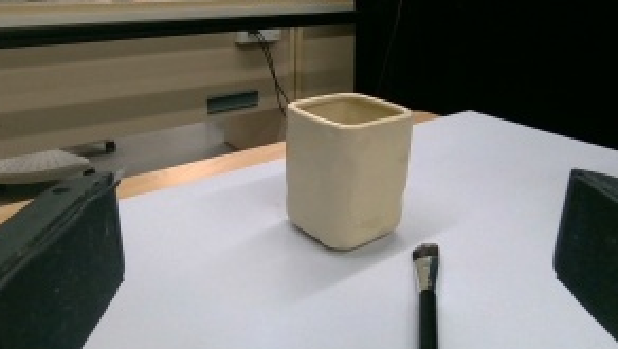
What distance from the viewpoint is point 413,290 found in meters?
0.331

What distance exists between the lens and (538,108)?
1.309 metres

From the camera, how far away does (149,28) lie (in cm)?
111.0

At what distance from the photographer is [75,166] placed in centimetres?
178.9

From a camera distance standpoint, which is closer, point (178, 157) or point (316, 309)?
point (316, 309)

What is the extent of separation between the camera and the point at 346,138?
326 millimetres

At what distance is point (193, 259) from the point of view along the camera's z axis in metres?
0.355

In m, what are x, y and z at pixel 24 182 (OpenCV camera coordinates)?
(-1.093, 0.032, 1.707)

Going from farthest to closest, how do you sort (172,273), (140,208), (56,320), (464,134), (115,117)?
(115,117) > (464,134) > (140,208) > (172,273) > (56,320)

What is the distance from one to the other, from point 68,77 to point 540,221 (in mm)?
1333

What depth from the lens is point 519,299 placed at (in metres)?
0.326

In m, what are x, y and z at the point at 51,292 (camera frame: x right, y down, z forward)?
(-0.038, 0.018, 0.067)

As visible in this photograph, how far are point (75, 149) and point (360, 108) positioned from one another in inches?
83.43

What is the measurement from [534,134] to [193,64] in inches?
46.52

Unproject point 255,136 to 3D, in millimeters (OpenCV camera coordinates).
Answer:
(-254, -179, 2129)

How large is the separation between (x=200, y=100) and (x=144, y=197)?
1.221 m

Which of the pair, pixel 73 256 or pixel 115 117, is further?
pixel 115 117

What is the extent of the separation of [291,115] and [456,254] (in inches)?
6.80

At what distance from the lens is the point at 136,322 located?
0.290 m

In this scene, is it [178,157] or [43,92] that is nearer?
[43,92]

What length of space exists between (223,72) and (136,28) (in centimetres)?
54.6

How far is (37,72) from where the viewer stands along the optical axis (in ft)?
4.173

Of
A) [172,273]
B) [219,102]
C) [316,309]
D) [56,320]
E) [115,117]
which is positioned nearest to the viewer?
[56,320]
